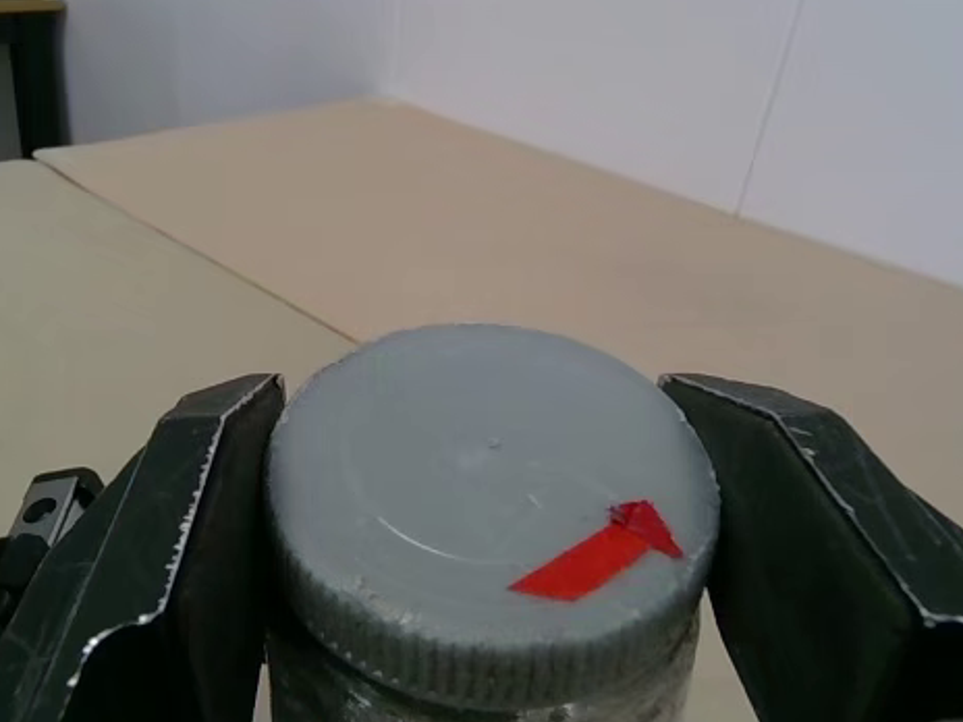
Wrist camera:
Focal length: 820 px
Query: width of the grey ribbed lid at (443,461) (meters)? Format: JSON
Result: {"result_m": 0.042}
